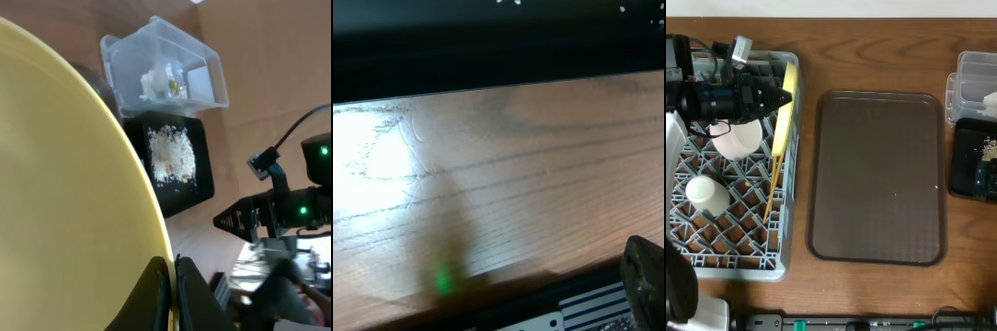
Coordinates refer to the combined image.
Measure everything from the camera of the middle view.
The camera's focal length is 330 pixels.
<question>Can you tell me the distance from the gripper's fingers to the black tray at (433, 55)?</question>
<answer>The separation between the fingertips and the black tray at (433, 55) measures 5.0 in.</answer>
